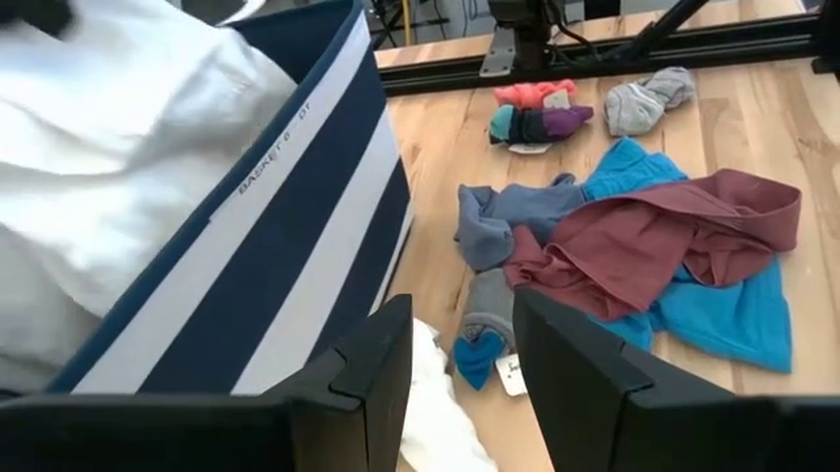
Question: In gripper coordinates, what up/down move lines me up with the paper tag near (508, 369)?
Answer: 187 mm down

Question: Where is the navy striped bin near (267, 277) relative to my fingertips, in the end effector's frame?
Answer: 117 mm left, 67 mm down and 166 mm forward

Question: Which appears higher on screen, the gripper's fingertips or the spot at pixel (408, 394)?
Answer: The gripper's fingertips

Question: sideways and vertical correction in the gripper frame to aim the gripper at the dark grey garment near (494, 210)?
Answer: 66 mm right and 75 mm down

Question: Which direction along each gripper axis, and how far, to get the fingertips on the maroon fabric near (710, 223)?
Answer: 241 mm right, 57 mm down and 257 mm forward

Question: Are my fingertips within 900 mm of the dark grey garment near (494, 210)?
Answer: Yes

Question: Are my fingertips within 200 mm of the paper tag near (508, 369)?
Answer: No

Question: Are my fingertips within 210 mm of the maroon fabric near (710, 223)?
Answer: No

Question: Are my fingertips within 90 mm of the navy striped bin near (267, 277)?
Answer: No

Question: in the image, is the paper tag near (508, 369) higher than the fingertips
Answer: No

